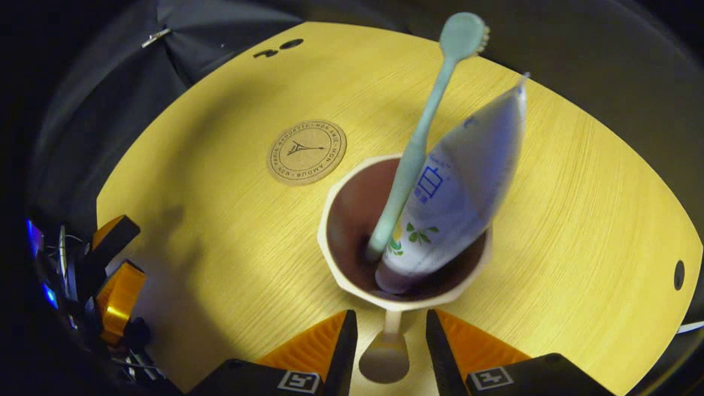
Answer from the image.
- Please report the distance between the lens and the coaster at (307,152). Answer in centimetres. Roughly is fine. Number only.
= 25
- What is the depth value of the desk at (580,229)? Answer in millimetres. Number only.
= 145
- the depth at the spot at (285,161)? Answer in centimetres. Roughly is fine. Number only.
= 25
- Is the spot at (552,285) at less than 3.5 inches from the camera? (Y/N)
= N
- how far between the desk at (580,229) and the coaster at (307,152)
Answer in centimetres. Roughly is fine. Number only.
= 29
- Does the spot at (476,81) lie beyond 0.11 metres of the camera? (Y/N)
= Y
